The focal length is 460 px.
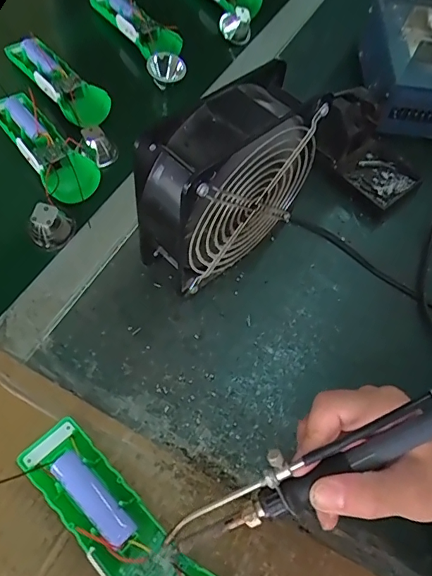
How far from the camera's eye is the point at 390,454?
244mm

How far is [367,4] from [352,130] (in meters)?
0.117

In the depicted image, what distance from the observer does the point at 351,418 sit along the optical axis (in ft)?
0.815

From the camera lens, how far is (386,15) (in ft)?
1.252

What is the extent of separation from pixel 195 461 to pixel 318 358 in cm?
12.8

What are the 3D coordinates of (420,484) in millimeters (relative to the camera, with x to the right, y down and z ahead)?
(106, 102, 240)

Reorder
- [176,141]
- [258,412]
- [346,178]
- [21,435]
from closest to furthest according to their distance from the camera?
1. [176,141]
2. [21,435]
3. [258,412]
4. [346,178]

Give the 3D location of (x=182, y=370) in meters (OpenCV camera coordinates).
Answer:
(-0.027, 0.065, 0.364)

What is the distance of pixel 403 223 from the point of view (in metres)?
0.447

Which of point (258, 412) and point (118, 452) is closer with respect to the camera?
point (118, 452)

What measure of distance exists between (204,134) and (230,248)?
4.37 inches

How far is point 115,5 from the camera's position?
49.3 cm

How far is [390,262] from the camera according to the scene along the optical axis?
0.423 m

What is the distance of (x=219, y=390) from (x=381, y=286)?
17.7 cm

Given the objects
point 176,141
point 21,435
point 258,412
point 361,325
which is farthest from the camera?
point 361,325

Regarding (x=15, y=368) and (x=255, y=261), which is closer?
(x=15, y=368)

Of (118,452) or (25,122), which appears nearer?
(118,452)

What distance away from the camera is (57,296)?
379 millimetres

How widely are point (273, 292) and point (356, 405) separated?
6.61 inches

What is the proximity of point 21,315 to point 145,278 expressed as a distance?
0.102 metres

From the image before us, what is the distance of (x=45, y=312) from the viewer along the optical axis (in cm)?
37.2

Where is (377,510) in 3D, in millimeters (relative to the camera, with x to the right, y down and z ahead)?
(81, 112, 233)

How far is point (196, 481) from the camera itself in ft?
1.050
